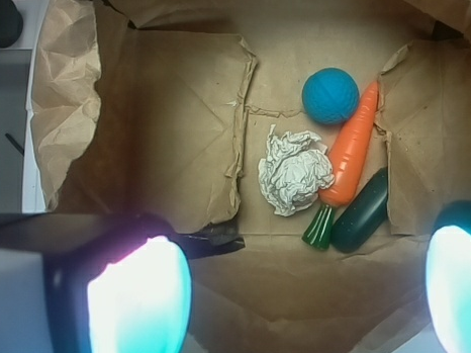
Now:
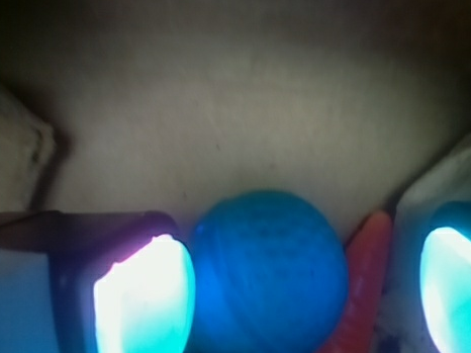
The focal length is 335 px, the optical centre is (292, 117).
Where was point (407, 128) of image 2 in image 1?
[384, 51]
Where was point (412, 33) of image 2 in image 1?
[380, 12]
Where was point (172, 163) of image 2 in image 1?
[294, 69]
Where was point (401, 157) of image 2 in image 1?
[382, 62]
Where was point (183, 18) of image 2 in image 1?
[295, 16]
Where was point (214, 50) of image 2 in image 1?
[307, 27]
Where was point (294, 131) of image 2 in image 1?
[338, 55]
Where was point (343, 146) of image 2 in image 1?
[358, 59]
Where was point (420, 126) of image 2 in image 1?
[390, 49]
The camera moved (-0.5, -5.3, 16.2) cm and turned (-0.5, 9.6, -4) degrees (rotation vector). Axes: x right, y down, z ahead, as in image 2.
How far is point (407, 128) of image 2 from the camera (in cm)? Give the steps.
Same point in image 1: (384, 51)
Lens distortion: small
Without the rotation = (384, 51) rotated by (0.5, -9.6, 4) degrees = (330, 55)
Shift in x = 330 - 407 = -77 px
Pixels from centre = 330 - 292 = 38 px
Depth = (focal length × move right - pixels from centre × move ahead) / shift = (335 × (-0.5) - 38 × 16.2) / (-77) = (-167.5 - 615.6) / (-77) = -783.1 / (-77) = 10.2 cm
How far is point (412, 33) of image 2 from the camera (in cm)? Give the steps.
Same point in image 1: (380, 12)
Lens distortion: small
Without the rotation = (380, 12) rotated by (0.5, -9.6, 4) degrees = (329, 16)
Shift in x = 329 - 412 = -83 px
Pixels from centre = 329 - 292 = 37 px
Depth = (focal length × move right - pixels from centre × move ahead) / shift = (335 × (-0.5) - 37 × 16.2) / (-83) = (-167.5 - 599.4) / (-83) = -766.9 / (-83) = 9.2 cm
